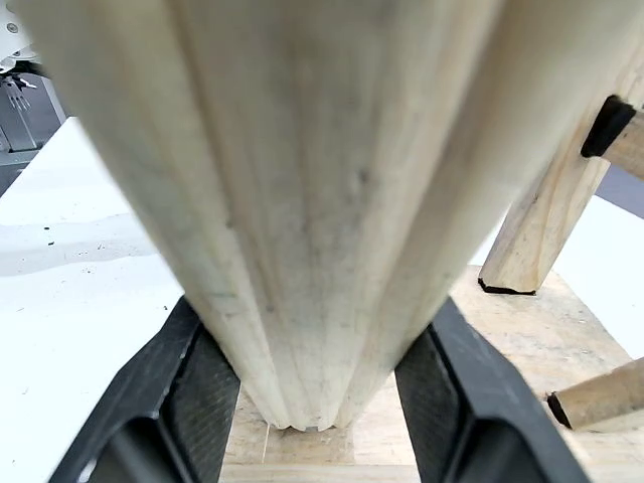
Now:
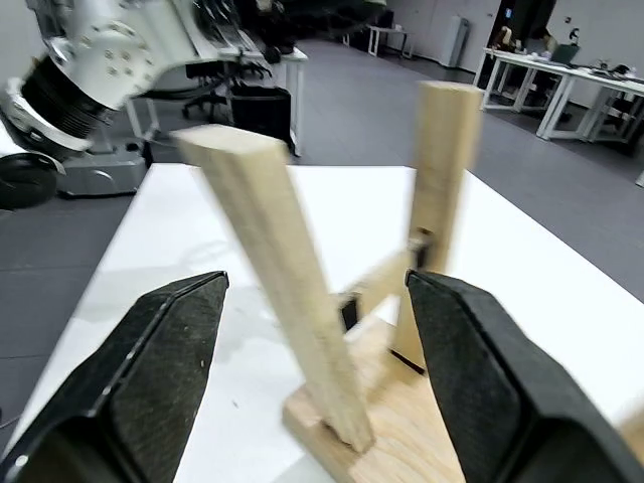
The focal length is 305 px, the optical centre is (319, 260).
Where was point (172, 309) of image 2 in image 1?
on the gripper
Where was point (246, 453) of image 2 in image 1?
hidden
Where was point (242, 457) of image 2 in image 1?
hidden
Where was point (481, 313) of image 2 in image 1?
on the gripper
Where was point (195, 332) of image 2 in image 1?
on the gripper
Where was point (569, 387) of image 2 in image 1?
on the gripper
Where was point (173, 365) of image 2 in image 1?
on the gripper
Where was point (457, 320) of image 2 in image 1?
on the gripper
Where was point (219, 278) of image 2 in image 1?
on the gripper
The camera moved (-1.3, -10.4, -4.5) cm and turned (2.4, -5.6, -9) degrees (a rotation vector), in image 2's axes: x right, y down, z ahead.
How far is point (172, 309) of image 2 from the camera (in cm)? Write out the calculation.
Same point in image 1: it moves with the camera, so can't triangulate
Depth by eye: about 6.9 cm
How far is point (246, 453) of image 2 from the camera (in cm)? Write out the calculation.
Same point in image 1: hidden, so can't triangulate
Depth by eye: about 23.5 cm
